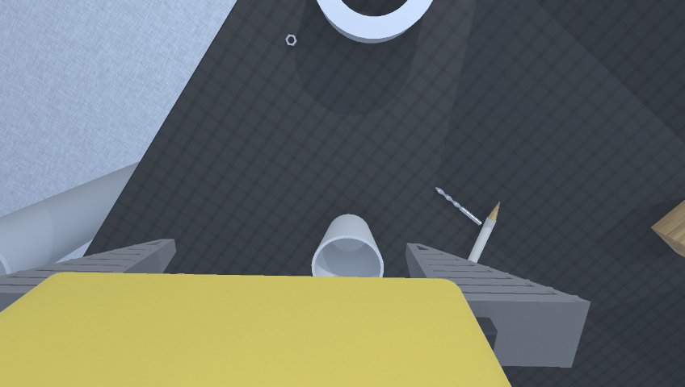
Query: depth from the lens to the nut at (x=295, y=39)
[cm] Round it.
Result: Approx. 37 cm
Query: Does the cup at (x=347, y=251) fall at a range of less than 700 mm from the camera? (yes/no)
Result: Yes
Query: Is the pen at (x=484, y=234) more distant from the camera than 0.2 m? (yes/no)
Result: Yes
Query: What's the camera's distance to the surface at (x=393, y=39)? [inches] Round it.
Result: Approx. 14 in
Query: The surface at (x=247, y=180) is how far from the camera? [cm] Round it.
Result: Approx. 42 cm
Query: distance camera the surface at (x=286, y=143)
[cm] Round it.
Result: Approx. 40 cm
